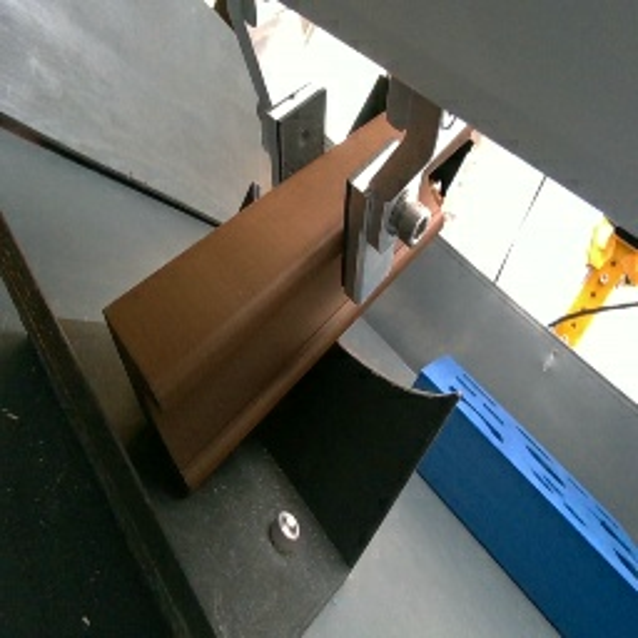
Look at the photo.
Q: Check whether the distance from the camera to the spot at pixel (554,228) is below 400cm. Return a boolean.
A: true
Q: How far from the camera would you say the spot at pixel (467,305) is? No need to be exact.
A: 55cm
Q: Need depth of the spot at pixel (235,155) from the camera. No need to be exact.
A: 46cm
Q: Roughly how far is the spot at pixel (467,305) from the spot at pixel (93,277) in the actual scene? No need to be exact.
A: 49cm
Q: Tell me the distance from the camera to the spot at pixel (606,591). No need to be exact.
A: 25cm
